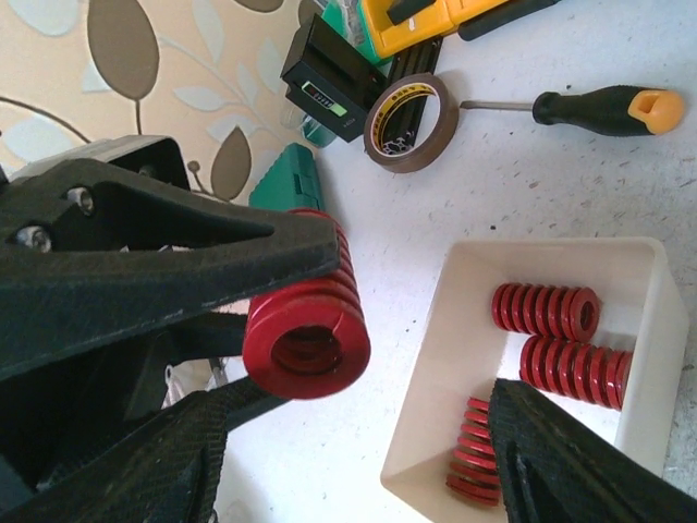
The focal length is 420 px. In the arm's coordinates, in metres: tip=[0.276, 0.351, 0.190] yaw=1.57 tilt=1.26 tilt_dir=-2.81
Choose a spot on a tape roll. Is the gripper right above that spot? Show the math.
Tape roll: at (408, 122)
Going straight down, the gripper lands at: (636, 497)
Offset right in the image: about -0.081 m
Offset up in the image: about 0.348 m
Image right, in the arm's axes = (cos(yaw), sin(yaw)) = (cos(1.57), sin(1.57)) = (0.001, 1.000)
Image up, in the arm's axes = (-sin(yaw), cos(yaw)) = (-1.000, 0.001)
Move = offset right * image right + offset up * image up = -0.081 * (0.001, 1.000) + 0.348 * (-1.000, 0.001) = (-0.348, -0.081) m
New position = tip + move = (0.276, 0.351) + (-0.348, -0.081) = (-0.072, 0.270) m
Distance to move = sqrt((-0.348)^2 + (-0.081)^2) = 0.357 m
Lined up (within 0.02 m)? 0.357 >= 0.02, so no
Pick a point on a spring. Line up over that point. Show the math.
Spring: at (307, 339)
Going straight down, the gripper lands at: (636, 497)
Offset right in the image: about -0.009 m
Offset up in the image: about 0.017 m
Image right, in the arm's axes = (cos(yaw), sin(yaw)) = (cos(1.57), sin(1.57)) = (0.001, 1.000)
Image up, in the arm's axes = (-sin(yaw), cos(yaw)) = (-1.000, 0.001)
Move = offset right * image right + offset up * image up = -0.009 * (0.001, 1.000) + 0.017 * (-1.000, 0.001) = (-0.017, -0.009) m
New position = tip + move = (0.276, 0.351) + (-0.017, -0.009) = (0.259, 0.342) m
Distance to move = sqrt((-0.017)^2 + (-0.009)^2) = 0.019 m
Lined up already (within 0.02 m)? 0.019 < 0.02, so yes
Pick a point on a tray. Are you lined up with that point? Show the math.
Tray: at (436, 372)
Going straight down, the gripper lands at: (636, 497)
Offset right in the image: about -0.063 m
Offset up in the image: about 0.063 m
Image right, in the arm's axes = (cos(yaw), sin(yaw)) = (cos(1.57), sin(1.57)) = (0.001, 1.000)
Image up, in the arm's axes = (-sin(yaw), cos(yaw)) = (-1.000, 0.001)
Move = offset right * image right + offset up * image up = -0.063 * (0.001, 1.000) + 0.063 * (-1.000, 0.001) = (-0.063, -0.063) m
New position = tip + move = (0.276, 0.351) + (-0.063, -0.063) = (0.213, 0.288) m
Distance to move = sqrt((-0.063)^2 + (-0.063)^2) = 0.089 m
Lined up (within 0.02 m)? 0.089 >= 0.02, so no
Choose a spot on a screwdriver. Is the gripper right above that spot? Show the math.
Screwdriver: at (594, 109)
Going straight down, the gripper lands at: (636, 497)
Offset right in the image: about 0.063 m, after correcting for the viewing angle (in raw pixels, the point is left of the landing spot)
Offset up in the image: about 0.208 m
Image right, in the arm's axes = (cos(yaw), sin(yaw)) = (cos(1.57), sin(1.57)) = (0.001, 1.000)
Image up, in the arm's axes = (-sin(yaw), cos(yaw)) = (-1.000, 0.001)
Move = offset right * image right + offset up * image up = 0.063 * (0.001, 1.000) + 0.208 * (-1.000, 0.001) = (-0.208, 0.063) m
New position = tip + move = (0.276, 0.351) + (-0.208, 0.063) = (0.068, 0.414) m
Distance to move = sqrt((-0.208)^2 + 0.063^2) = 0.217 m
Lined up (within 0.02 m)? 0.217 >= 0.02, so no
